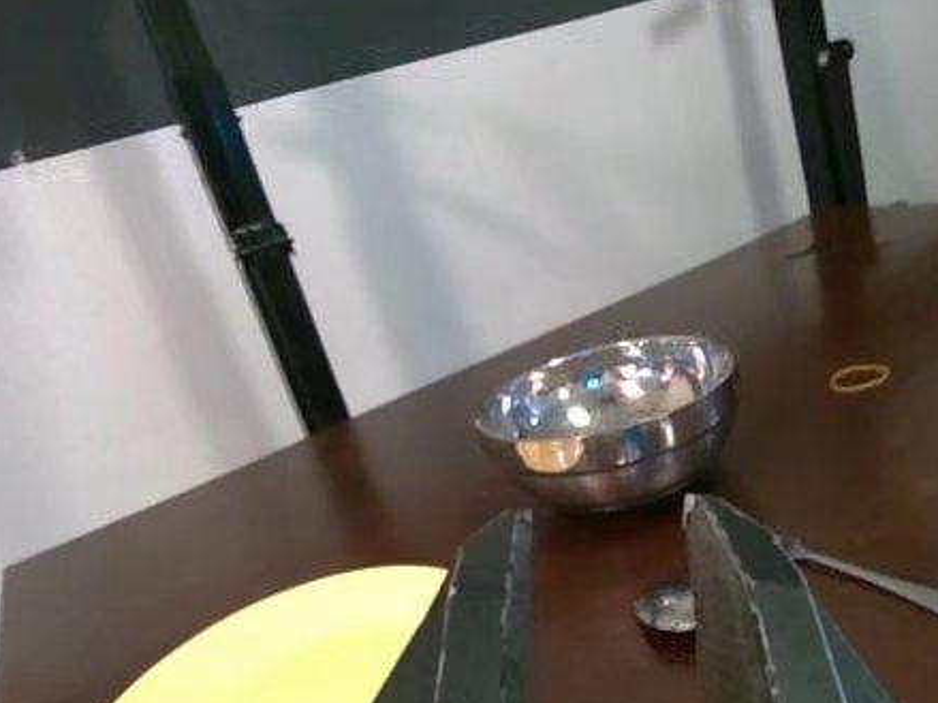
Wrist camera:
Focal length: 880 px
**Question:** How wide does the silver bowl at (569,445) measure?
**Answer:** Roughly 13.8 centimetres.

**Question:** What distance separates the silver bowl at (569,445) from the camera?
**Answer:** It's 46.9 centimetres away.

